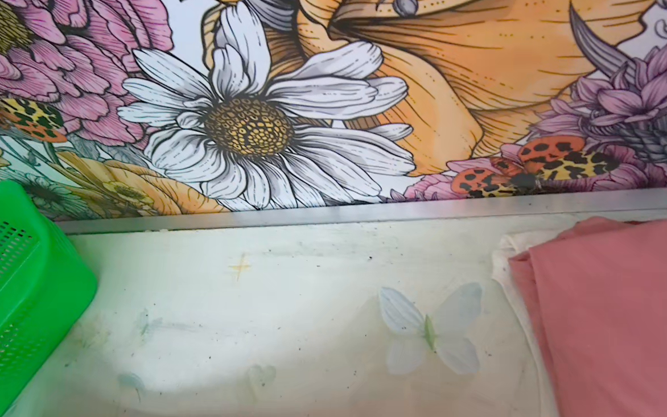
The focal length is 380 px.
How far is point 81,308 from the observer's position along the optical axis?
57.0 centimetres

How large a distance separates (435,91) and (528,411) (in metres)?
0.26

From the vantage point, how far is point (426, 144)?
356 millimetres

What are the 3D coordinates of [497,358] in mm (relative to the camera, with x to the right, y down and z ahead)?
(147, 125, 318)

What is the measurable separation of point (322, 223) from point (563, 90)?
0.29 meters

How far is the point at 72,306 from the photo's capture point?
55.8cm

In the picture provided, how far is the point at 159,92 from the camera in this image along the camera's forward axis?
1.233 feet

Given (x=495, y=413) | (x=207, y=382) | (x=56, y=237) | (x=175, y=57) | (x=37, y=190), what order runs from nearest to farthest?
(x=495, y=413) → (x=175, y=57) → (x=207, y=382) → (x=56, y=237) → (x=37, y=190)

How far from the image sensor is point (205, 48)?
0.32 metres

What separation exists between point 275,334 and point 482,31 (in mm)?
341

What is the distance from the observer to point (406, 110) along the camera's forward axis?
32.5cm

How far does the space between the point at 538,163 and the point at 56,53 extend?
0.43 m

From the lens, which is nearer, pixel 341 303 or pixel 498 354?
pixel 498 354

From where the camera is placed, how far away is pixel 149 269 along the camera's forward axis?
0.56 m

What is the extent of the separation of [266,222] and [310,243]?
8.6 cm

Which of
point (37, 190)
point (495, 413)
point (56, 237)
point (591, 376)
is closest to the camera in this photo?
point (591, 376)

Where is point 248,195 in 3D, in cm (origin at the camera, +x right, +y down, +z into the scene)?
(-10.9, -1.4, 52.4)

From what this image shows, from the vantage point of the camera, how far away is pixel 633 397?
230 millimetres

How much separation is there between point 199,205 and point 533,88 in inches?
18.14

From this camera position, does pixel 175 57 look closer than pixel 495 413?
No

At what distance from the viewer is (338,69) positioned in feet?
0.99

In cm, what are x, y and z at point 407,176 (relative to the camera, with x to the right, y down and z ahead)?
(8.2, -3.1, 41.0)

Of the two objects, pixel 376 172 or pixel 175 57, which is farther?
pixel 376 172
